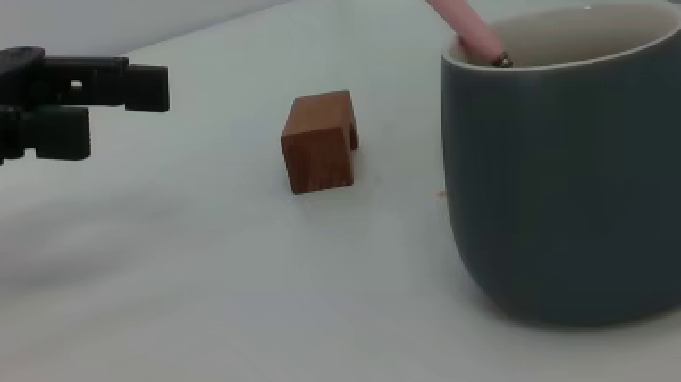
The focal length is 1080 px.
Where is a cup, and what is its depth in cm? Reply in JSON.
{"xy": [594, 161], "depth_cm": 32.2}
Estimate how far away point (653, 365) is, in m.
0.324
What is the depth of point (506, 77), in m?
0.324
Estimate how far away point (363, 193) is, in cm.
50.0
